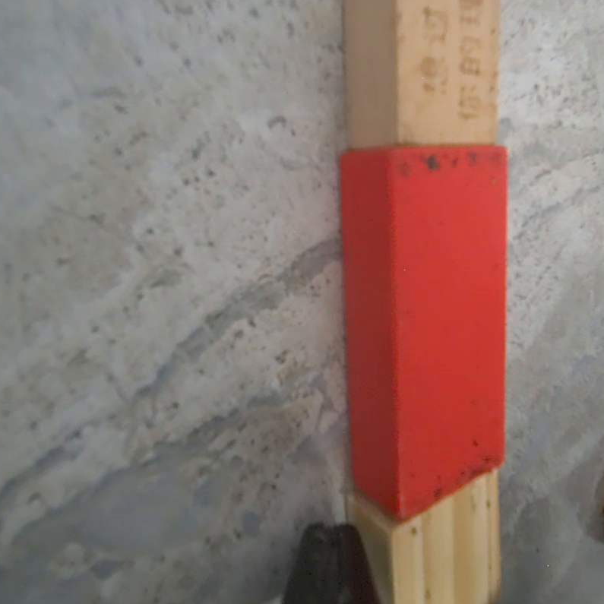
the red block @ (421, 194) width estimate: 30 mm.
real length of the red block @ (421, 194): 58 mm.
